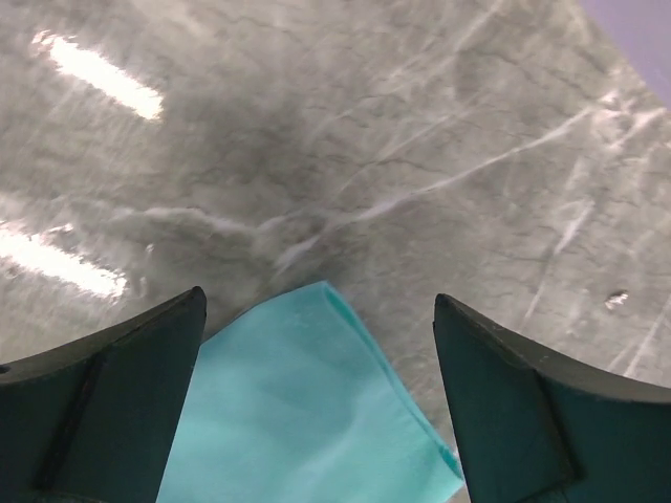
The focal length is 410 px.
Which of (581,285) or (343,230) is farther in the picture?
(581,285)

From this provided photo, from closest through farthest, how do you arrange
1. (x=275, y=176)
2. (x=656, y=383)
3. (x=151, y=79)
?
(x=151, y=79) < (x=275, y=176) < (x=656, y=383)

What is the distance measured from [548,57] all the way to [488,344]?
14.4 centimetres

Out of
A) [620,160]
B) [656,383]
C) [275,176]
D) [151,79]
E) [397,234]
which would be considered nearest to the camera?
[151,79]

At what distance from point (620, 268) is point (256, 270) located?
0.199 meters

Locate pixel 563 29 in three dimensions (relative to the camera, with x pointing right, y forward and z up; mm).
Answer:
(98, 174, 96)

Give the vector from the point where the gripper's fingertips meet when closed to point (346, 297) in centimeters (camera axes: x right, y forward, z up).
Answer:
(1.1, 3.4, -0.1)

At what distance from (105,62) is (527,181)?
0.585ft

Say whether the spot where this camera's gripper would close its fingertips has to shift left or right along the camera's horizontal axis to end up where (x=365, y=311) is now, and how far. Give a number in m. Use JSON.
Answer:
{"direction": "right", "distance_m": 0.020}

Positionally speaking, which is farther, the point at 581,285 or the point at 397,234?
the point at 581,285

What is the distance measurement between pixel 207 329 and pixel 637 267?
233 millimetres

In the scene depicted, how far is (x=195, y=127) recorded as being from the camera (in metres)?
0.146

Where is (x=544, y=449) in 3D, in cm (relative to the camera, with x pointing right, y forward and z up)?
(3.7, 7.1, -3.4)

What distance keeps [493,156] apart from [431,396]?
124 millimetres

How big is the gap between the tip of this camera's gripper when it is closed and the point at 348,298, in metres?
0.036

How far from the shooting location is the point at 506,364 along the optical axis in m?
0.086

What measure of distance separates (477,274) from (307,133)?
0.348ft

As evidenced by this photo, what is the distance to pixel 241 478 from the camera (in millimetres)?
196

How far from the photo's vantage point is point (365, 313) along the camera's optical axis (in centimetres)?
18.8

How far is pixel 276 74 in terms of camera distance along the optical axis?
148 millimetres

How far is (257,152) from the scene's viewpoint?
154 mm

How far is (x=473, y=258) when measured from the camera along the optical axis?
0.196 metres

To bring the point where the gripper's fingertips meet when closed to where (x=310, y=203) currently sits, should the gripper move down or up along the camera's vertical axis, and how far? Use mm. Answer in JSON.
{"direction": "up", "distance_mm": 38}

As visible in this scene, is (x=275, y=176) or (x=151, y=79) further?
(x=275, y=176)

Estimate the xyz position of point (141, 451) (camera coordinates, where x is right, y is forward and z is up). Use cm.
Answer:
(-4.8, 10.1, -4.9)

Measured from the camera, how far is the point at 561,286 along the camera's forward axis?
21.7 centimetres

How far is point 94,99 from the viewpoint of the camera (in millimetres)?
135
